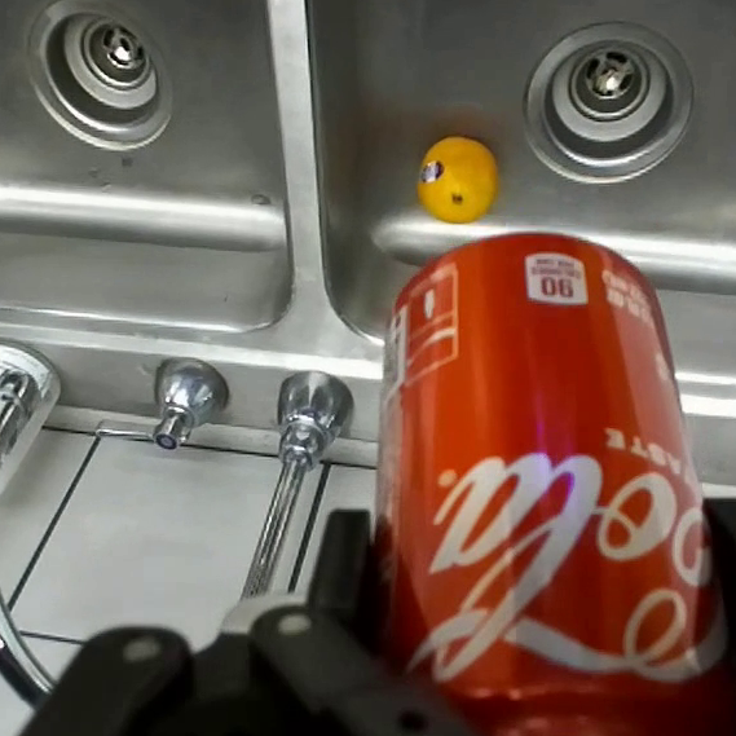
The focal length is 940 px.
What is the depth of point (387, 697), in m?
0.099
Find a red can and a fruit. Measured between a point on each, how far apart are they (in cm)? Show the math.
Red can: pixel (554, 616), depth ≈ 12.8 cm
Fruit: pixel (457, 173), depth ≈ 66.3 cm
Gap across the image ≈ 22.2 cm
Depth gap = 66.3 − 12.8 = 53.5 cm
Distance = √(gap across the image² + depth gap²) = √(22.2² + 53.5²) = 57.9 cm
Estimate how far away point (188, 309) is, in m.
0.730
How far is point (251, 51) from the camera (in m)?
0.679
